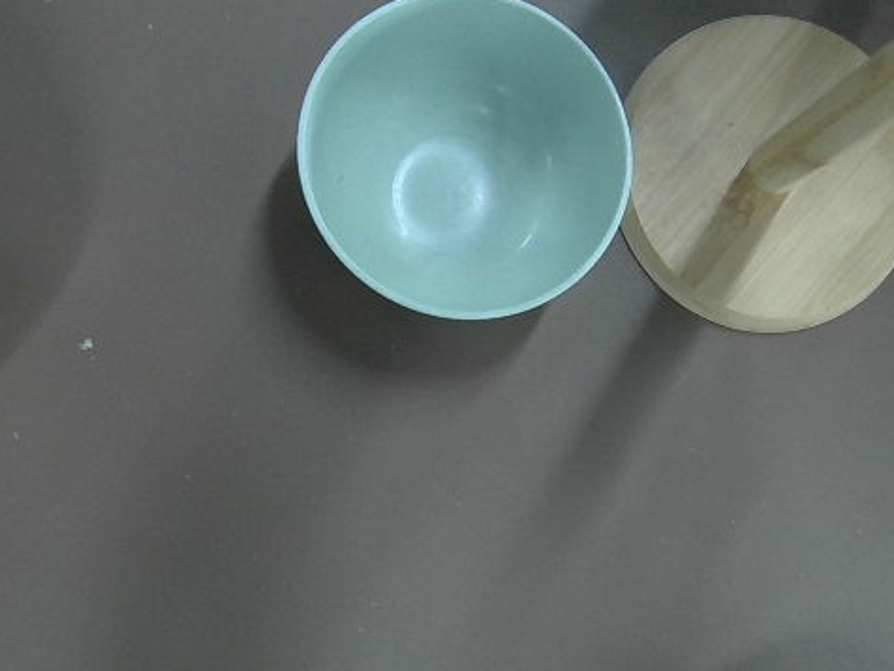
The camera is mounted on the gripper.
Teleop here, how wide is the green bowl near [464, 160] so I can set the jaws in centimeters? Use a full sentence.
=> Width-wise, the green bowl near [464, 160] comes in at 13.3 cm.
What's the depth to the green bowl near [464, 160] in centimeters? Use a full sentence.
=> In camera coordinates, the green bowl near [464, 160] has a depth of 39.2 cm.
Find the depth of the wooden stand near [774, 209]. (in centimeters) Use a full sentence.
=> In this image, the depth of the wooden stand near [774, 209] is roughly 40.3 cm.
how far apart the green bowl near [464, 160] and the wooden stand near [774, 209]
(in centimeters) Use a full sentence.
=> Taking depth into account, the green bowl near [464, 160] and the wooden stand near [774, 209] are 14.6 cm apart.
